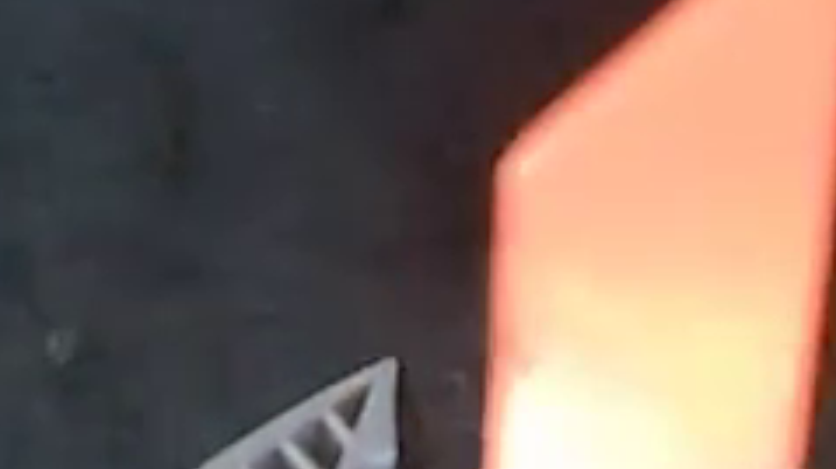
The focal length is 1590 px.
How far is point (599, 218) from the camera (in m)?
0.124
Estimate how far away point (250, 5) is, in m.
0.130
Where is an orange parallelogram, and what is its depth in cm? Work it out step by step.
Position in the image: (676, 267)
Edges: (491, 249), (828, 294)
Span in pixels = √((828 - 491)² + (294 - 249)²) = 340 px
True span ≈ 2.7 cm
Distance = focal length · true span / span in pixels = 1590 · 2.7 / 340 = 12.6 cm
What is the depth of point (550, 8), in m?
0.126
